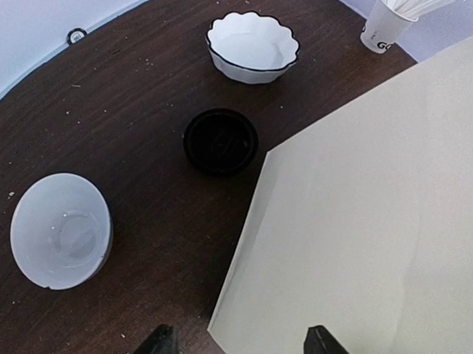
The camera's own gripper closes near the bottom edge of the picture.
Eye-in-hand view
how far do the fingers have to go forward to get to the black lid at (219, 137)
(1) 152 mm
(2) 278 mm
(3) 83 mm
2
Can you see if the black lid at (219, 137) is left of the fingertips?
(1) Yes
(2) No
1
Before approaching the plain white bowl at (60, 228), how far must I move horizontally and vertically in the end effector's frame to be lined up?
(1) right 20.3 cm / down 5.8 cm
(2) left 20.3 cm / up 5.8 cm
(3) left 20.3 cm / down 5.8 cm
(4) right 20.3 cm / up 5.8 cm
3
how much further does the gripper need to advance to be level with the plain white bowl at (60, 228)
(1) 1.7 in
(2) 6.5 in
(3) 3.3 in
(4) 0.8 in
2
